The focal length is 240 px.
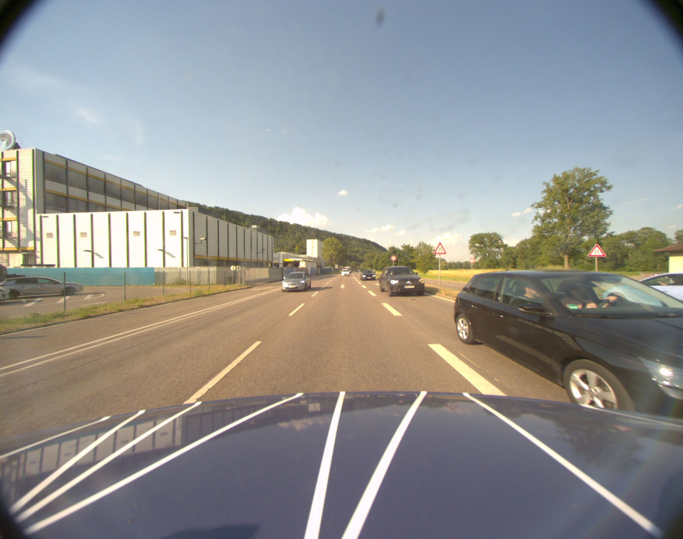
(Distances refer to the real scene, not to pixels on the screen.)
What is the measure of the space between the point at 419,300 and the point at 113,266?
3820 centimetres

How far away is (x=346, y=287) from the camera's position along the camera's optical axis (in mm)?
20821

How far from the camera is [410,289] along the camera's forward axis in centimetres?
1273

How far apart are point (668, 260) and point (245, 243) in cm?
5350

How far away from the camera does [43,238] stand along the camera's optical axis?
3189cm

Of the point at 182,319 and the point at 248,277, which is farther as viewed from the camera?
the point at 248,277

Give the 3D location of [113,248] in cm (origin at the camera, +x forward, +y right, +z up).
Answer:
(3071, -2941, 300)

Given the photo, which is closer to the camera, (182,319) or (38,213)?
(182,319)

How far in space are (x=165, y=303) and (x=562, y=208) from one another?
102 m

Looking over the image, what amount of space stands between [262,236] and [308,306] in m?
42.2

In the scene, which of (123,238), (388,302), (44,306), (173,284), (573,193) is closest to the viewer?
(388,302)

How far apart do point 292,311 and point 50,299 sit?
1881 cm

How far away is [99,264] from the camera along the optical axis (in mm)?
30984

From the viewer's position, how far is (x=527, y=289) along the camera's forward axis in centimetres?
353

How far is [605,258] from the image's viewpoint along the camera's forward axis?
1416cm

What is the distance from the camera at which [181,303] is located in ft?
43.3

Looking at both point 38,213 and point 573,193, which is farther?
point 573,193

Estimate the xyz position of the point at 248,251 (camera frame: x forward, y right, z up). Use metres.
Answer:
(43.72, -17.28, 3.72)

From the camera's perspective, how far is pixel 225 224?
36.8m

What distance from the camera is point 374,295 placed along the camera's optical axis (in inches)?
574

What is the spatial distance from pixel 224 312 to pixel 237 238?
33863mm

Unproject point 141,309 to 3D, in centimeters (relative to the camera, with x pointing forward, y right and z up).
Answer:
(1089, -912, -170)

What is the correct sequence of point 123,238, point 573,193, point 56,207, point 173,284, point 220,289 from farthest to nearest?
1. point 573,193
2. point 56,207
3. point 123,238
4. point 173,284
5. point 220,289
